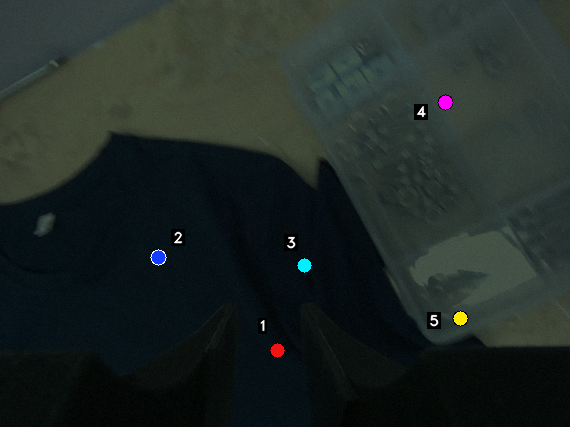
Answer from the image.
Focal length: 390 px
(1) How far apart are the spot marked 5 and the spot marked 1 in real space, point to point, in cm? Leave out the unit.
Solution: 12.3
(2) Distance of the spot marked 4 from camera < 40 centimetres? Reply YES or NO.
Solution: YES
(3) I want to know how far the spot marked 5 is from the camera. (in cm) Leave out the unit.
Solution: 24.4
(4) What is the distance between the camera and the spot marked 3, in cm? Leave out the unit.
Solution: 27.5
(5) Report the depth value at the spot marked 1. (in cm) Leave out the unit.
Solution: 27.3
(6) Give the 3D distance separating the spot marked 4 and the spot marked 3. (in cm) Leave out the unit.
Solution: 14.3
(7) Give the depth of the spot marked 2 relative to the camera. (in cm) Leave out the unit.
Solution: 30.9
